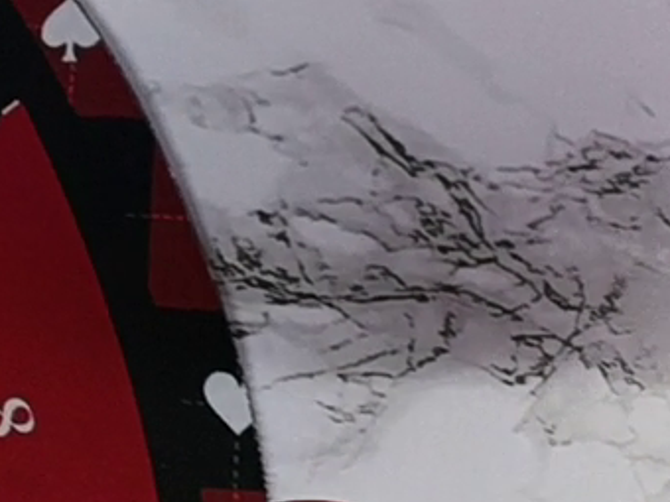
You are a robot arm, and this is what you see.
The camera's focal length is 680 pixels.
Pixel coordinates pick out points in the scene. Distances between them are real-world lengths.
**How far from pixel (669, 264) is pixel (533, 164)? Answer in a sentence.**
The distance is about 45 millimetres.

**is pixel (60, 323) closer than 60 millimetres to the camera
(yes/no)**
No.

**How far apart are pixel (60, 323) and pixel (26, 142) in real space, point to point? Tell me briefly.**
Roughly 42 millimetres in a straight line.

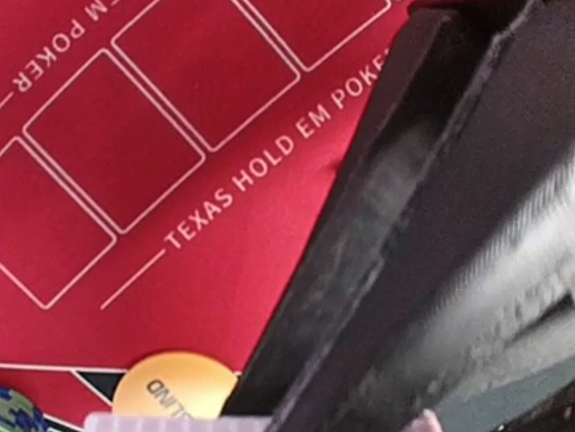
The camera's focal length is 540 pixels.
**How far from pixel (8, 321) is pixel (32, 337)? Answer in a sentence.**
The distance is about 10 millimetres.

**is pixel (547, 420) closer than 100 millimetres to the camera
(yes/no)**
Yes.

**How far apart are pixel (466, 308) and pixel (38, 32) in real space, point to point? Tell me briefly.**
Roughly 144 millimetres in a straight line.

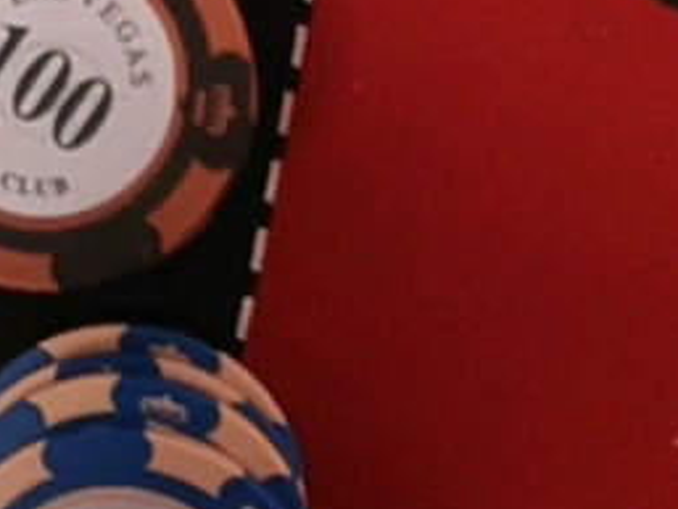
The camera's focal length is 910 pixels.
**How far from pixel (104, 486) is pixel (43, 1)? Answer in a sentence.**
The distance is about 48 millimetres.

**is pixel (43, 1) closer than 40 millimetres to the camera
(yes/no)**
No.

**How far apart are pixel (404, 207) and pixel (154, 185) in real space, point to point? Tell me briefly.**
Roughly 30 millimetres in a straight line.

